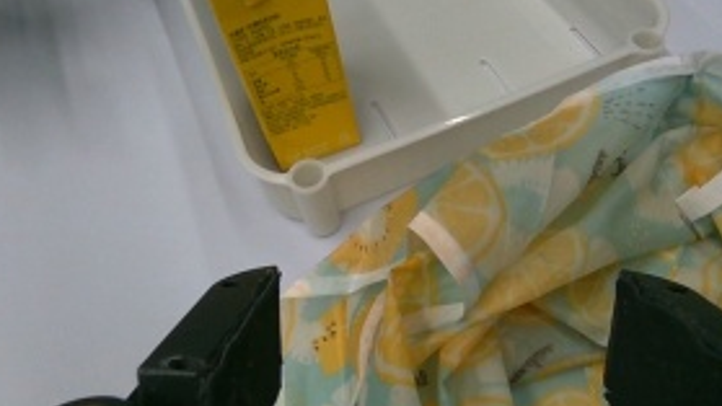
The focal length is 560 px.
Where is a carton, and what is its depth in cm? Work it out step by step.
Pixel: (275, 58)
Edge pixels: (236, 65), (332, 25)
Span in pixels = √((332 − 236)² + (65 − 25)²) = 104 px
Physical span ≈ 4.0 cm
Distance from the camera = focal length × physical span ÷ span in pixels = 560 × 4.0 ÷ 104 = 21.5 cm
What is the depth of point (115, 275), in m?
0.257
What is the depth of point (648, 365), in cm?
8.8
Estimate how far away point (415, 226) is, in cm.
17.2
